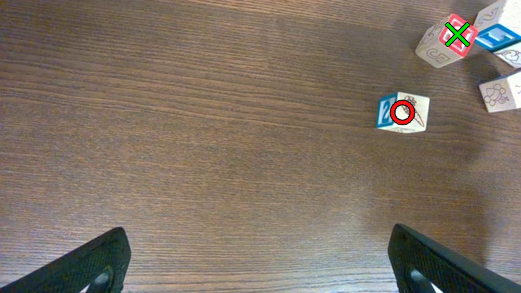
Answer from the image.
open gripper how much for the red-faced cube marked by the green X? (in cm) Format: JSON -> {"value_cm": 4.4}
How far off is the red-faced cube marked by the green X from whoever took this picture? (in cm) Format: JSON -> {"value_cm": 23.5}
